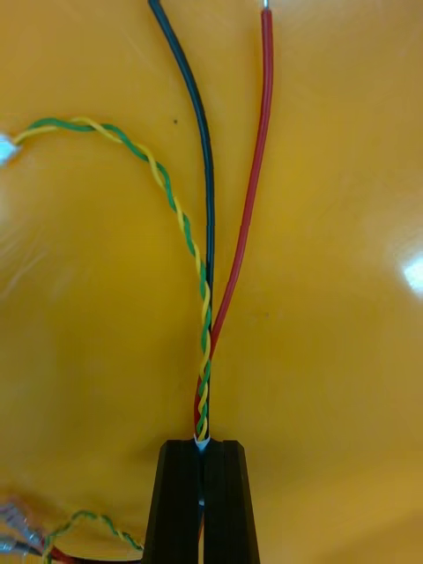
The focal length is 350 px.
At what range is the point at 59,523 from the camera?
0.388 ft

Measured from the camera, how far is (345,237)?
3.46 inches

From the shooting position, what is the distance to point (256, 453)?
11.4cm

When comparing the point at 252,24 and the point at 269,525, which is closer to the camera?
the point at 252,24

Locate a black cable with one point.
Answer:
(206, 134)

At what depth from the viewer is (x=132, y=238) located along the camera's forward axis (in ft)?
0.273

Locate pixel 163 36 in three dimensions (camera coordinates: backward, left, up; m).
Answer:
(-0.068, 0.008, 0.049)

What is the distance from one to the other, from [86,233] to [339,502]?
0.432ft

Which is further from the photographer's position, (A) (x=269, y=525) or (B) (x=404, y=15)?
(A) (x=269, y=525)

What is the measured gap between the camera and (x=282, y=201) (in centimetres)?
8.3

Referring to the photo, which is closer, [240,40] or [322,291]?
[240,40]

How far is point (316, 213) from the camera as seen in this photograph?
0.278 ft

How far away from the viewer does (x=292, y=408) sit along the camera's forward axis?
108 mm

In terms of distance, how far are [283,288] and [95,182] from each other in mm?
53

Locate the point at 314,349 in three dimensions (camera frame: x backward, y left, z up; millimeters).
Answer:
(-100, -32, -20)

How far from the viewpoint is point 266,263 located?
0.291 feet

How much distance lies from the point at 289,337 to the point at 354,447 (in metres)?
0.053

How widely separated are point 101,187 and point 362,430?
110 millimetres

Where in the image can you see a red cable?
[254, 176]
